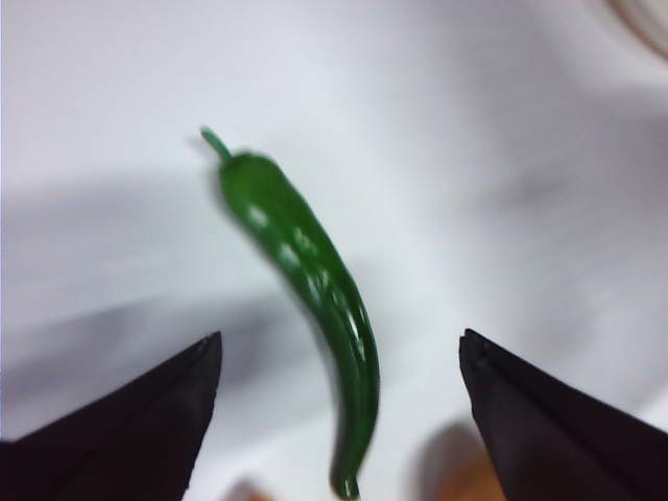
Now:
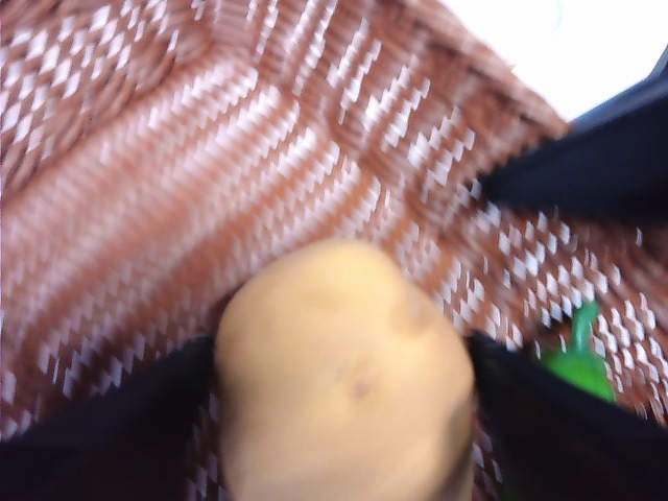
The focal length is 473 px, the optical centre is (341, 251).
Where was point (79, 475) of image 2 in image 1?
on the gripper
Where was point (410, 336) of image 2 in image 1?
out of view
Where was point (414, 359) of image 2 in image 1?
out of view
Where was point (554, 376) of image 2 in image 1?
on the gripper
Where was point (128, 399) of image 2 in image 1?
on the gripper
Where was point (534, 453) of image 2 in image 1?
on the gripper
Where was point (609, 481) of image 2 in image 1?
on the gripper
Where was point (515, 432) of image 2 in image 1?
on the gripper
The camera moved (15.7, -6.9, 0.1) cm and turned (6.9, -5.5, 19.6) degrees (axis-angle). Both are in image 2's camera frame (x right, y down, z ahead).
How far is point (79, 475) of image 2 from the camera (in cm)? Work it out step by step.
Same point in image 1: it moves with the camera, so can't triangulate
Depth by eye ~ 7.4 cm
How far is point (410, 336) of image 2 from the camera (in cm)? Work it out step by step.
Same point in image 1: out of view, so can't triangulate
Depth by eye ~ 10.4 cm
